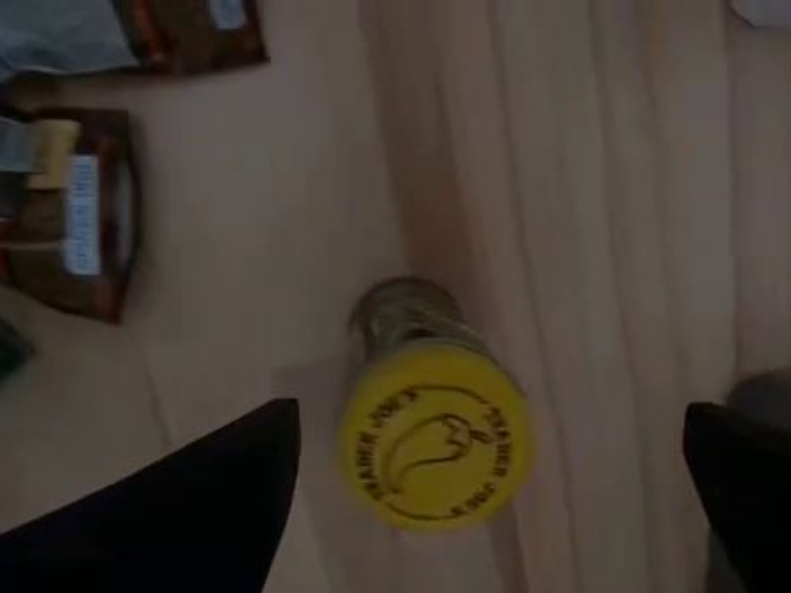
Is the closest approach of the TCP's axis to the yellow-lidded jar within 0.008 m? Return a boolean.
false

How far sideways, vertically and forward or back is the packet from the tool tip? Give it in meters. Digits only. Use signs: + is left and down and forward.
0.144, -0.027, 0.100

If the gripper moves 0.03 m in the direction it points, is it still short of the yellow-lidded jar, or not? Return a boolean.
false

